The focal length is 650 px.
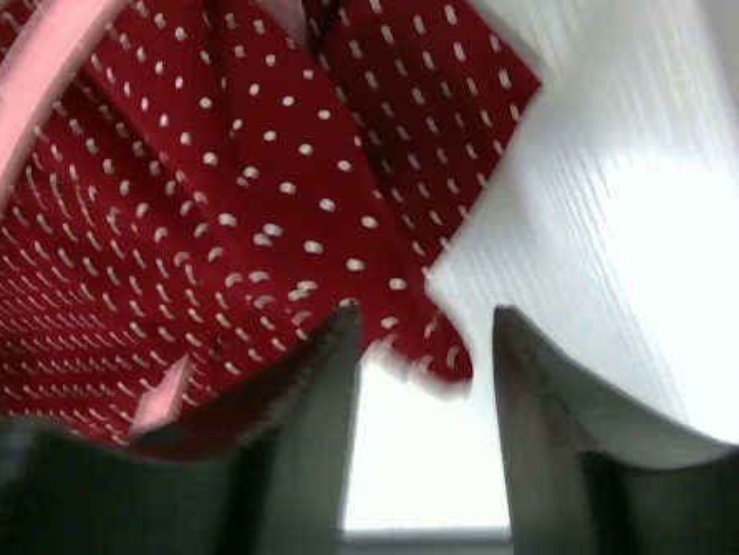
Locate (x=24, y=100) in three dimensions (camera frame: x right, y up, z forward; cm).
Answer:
(-14.7, 7.6, 29.1)

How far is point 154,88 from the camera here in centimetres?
25.0

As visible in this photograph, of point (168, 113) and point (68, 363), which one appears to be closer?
point (168, 113)

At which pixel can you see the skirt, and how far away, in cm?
(239, 202), 23.6 cm

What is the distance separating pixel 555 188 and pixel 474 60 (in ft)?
0.210

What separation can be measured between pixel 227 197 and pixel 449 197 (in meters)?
0.084

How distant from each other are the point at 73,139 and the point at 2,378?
0.162 meters

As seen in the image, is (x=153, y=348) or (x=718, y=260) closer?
(x=718, y=260)

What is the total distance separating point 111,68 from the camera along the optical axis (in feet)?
0.854

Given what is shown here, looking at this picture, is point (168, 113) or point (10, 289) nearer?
point (168, 113)

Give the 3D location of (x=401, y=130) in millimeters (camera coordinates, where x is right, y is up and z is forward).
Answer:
(13, 56, 251)

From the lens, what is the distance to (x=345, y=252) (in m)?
0.230

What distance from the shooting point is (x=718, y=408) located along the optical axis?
272 mm

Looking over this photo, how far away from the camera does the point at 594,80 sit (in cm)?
24.0

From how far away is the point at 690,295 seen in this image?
10.13 inches

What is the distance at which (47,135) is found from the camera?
0.295 m

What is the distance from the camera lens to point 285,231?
231 mm

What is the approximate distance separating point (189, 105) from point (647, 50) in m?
0.168
